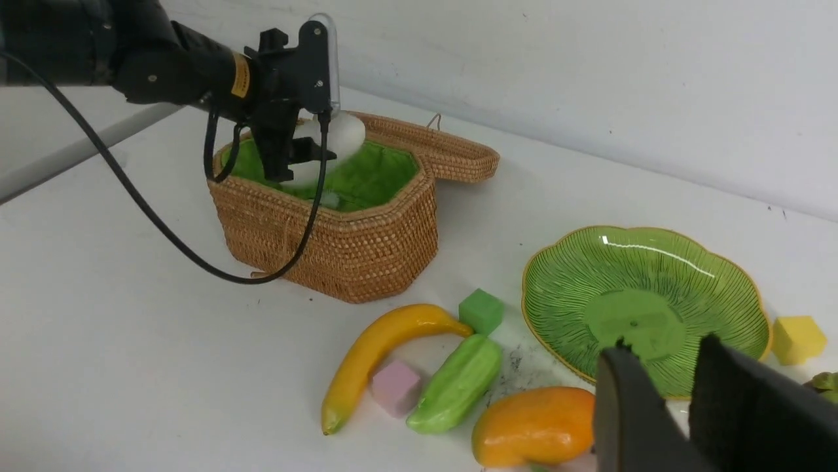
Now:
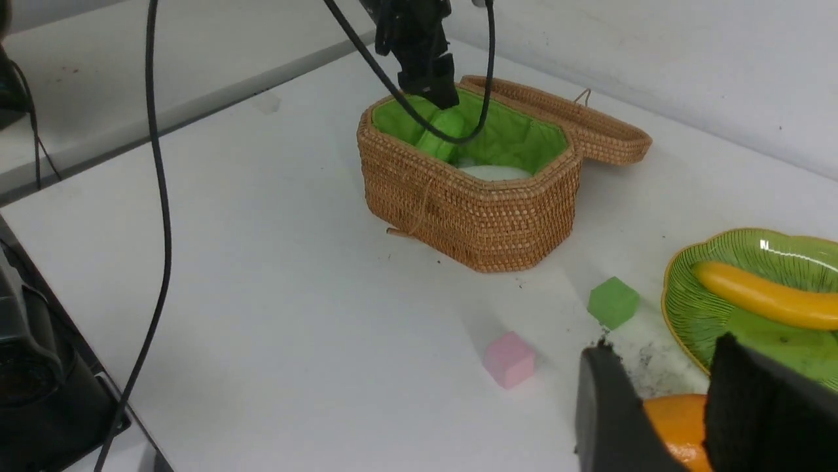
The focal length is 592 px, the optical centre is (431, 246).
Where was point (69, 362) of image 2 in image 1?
out of view
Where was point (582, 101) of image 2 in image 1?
[435, 125]
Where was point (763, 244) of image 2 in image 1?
[605, 239]
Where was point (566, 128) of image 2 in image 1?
[416, 153]
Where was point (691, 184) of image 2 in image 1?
[540, 192]
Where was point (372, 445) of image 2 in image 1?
out of view
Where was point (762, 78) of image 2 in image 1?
[587, 90]
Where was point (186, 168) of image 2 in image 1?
[25, 238]
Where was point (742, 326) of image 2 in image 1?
[596, 317]
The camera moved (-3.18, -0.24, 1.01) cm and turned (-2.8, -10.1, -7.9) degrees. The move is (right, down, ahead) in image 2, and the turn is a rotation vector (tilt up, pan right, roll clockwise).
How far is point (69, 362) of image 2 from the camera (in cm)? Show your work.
Same point in image 1: out of view, so can't triangulate
Depth by eye ~ 52.6 cm
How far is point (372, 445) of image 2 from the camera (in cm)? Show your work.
Same point in image 1: out of view, so can't triangulate
Depth by eye ~ 54.6 cm
